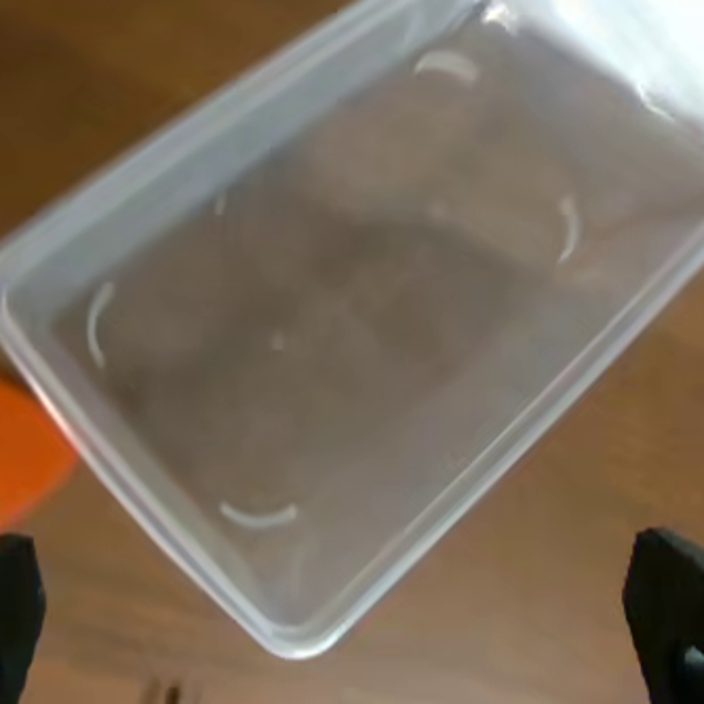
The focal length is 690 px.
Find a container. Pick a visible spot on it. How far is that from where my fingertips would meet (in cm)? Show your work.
Where the fingertips would meet: at (332, 568), depth ≈ 9.5 cm
Container: at (321, 302), depth ≈ 37.1 cm
Forward = object depth - fingertip depth = 37.1 - 9.5 = 27.6 cm
Right of the fingertips ≈ -0.9 cm
Down from the fingertips ≈ -4.6 cm
Distance = √(forward² + right² + down²) = √(27.6² + (-0.9)² + (-4.6)²) = 28.0 cm
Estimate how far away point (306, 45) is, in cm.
38.6
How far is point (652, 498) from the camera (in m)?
0.420
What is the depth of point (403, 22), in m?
0.405
